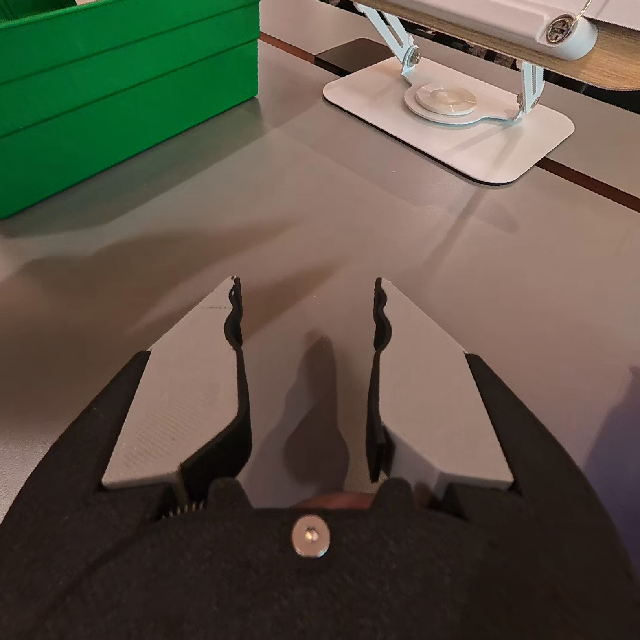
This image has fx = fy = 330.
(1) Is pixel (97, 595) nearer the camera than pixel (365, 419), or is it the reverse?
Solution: pixel (97, 595)
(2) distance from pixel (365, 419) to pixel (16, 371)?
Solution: approx. 18.9 centimeters
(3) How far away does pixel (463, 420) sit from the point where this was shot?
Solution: approx. 7.4 centimeters
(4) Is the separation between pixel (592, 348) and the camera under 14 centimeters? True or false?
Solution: false
